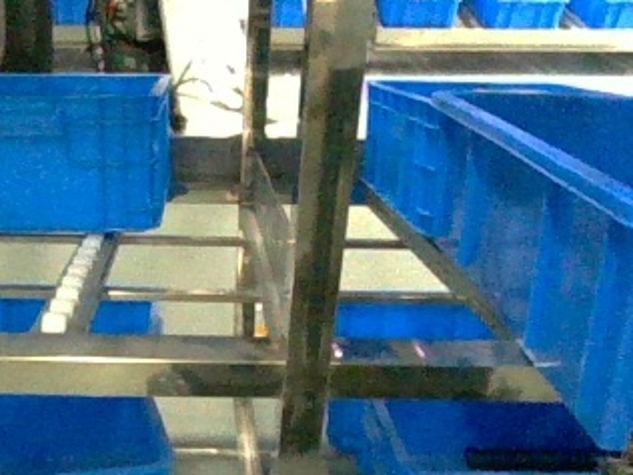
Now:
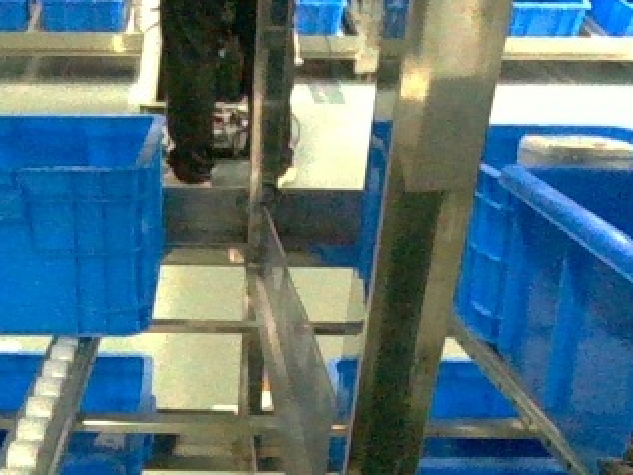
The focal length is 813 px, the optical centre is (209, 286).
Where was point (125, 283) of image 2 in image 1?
[140, 188]
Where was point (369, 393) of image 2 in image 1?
[309, 197]
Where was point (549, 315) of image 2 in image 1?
[462, 197]
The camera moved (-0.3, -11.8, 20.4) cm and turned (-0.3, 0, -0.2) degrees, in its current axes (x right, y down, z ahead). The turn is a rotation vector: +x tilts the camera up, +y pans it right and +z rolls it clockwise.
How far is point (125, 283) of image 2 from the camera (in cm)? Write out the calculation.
In image 1: (140, 188)
Lens distortion: small
Corrected for the turn = (140, 188) rotated by (0.3, 0, 0.2) degrees = (140, 183)
Parallax in y = 183 − 283 = -100 px
Pixels from centre = 183 − 286 = -103 px
Depth = (focal length × move down − pixels from centre × move ahead) / parallax = (813 × (-11.8) − (-103) × 20.4) / (-100) = (-9593.4 − (-2101.2)) / (-100) = -7492.2 / (-100) = 74.9 cm
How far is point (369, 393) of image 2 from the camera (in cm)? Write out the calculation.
In image 1: (309, 197)
Lens distortion: small
Corrected for the turn = (309, 197) rotated by (0.3, 0, 0.2) degrees = (309, 193)
Parallax in y = 193 − 393 = -200 px
Pixels from centre = 193 − 286 = -93 px
Depth = (focal length × move down − pixels from centre × move ahead) / parallax = (813 × (-11.8) − (-93) × 20.4) / (-200) = (-9593.4 − (-1897.2)) / (-200) = -7696.2 / (-200) = 38.5 cm
